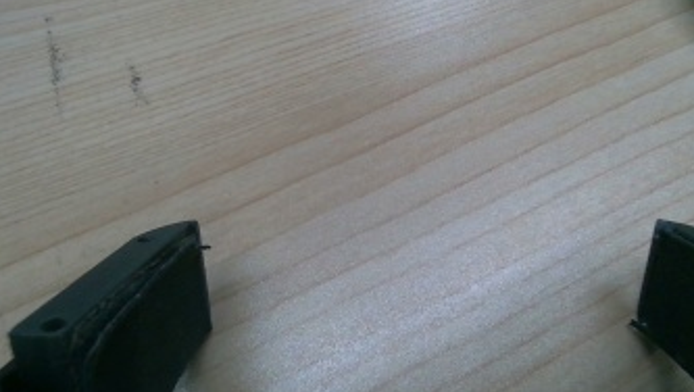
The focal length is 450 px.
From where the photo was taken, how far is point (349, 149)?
0.381 feet

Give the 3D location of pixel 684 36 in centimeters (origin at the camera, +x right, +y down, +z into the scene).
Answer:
(9.8, -4.6, 12.7)

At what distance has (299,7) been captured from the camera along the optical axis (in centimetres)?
14.1

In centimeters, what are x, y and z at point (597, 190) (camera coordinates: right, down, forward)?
(6.1, -0.1, 10.6)

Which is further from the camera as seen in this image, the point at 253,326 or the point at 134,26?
the point at 134,26

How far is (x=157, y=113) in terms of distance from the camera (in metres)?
0.125

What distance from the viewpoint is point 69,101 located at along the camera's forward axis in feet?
0.423

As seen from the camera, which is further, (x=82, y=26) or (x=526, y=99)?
(x=82, y=26)

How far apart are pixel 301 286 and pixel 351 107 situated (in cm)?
5.0

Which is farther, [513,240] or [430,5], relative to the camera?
[430,5]

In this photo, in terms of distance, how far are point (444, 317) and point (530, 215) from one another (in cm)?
3.2

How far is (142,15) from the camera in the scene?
0.144 metres

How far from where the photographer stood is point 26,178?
11.8cm

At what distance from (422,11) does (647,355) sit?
0.109 metres

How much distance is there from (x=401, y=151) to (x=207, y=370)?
0.221 ft

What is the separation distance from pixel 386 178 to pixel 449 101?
0.029 meters

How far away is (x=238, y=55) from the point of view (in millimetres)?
133

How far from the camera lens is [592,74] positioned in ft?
0.402

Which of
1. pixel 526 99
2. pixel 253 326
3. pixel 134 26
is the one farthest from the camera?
pixel 134 26

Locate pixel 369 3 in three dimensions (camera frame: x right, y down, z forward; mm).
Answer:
(7, -59, 140)

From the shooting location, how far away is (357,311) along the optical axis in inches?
3.81

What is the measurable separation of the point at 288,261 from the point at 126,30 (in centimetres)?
9.2

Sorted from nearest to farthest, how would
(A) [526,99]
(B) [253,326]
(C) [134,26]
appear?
(B) [253,326] → (A) [526,99] → (C) [134,26]
